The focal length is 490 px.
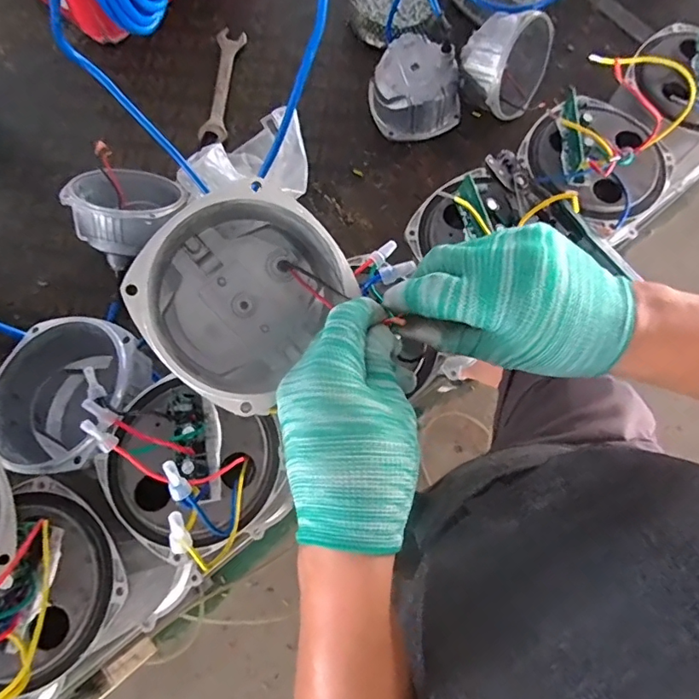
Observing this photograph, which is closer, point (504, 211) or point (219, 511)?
point (219, 511)

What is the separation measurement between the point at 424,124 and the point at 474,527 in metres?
0.585

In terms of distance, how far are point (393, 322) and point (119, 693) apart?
1374mm

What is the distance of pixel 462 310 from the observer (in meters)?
0.274

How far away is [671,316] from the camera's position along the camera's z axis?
287 millimetres

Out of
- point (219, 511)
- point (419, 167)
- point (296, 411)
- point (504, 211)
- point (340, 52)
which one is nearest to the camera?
point (296, 411)

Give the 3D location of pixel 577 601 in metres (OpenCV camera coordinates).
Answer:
(0.116, 0.129, 0.248)

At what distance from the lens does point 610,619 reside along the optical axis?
226 mm

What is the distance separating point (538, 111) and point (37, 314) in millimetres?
779

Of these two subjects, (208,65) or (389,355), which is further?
(208,65)

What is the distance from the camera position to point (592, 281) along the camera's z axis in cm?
28.8

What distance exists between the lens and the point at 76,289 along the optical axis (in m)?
0.652

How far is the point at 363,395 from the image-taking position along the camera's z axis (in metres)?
0.258

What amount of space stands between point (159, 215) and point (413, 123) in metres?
0.387

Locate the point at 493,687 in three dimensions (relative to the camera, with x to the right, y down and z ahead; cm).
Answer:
(6.7, 15.7, 22.7)

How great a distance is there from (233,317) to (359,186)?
0.424 m

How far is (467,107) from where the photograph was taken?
2.486ft

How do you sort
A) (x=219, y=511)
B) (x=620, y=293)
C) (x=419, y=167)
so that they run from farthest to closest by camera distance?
(x=419, y=167) → (x=219, y=511) → (x=620, y=293)

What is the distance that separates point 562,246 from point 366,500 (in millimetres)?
184

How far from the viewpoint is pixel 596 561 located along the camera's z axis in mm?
266

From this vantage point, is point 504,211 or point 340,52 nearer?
point 504,211

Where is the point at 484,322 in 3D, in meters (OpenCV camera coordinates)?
(0.076, -0.015, 0.273)

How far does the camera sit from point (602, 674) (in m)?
0.203
